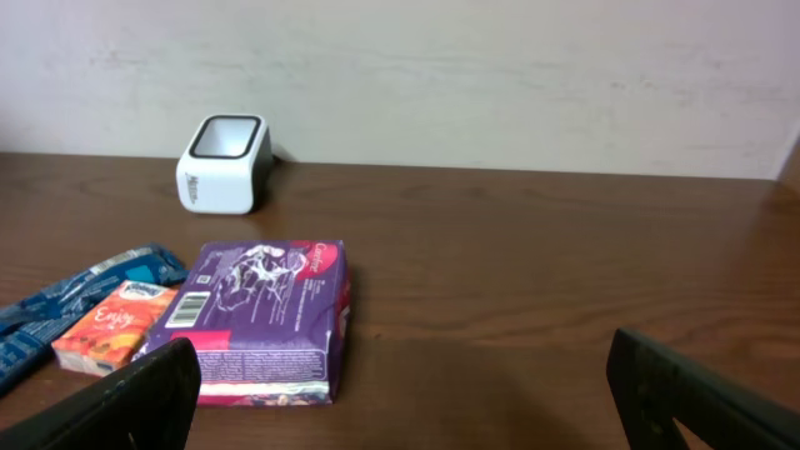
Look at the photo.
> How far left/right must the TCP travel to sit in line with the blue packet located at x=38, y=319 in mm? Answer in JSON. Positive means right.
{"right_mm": -264}
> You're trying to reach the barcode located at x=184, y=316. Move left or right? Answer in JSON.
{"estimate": "left"}
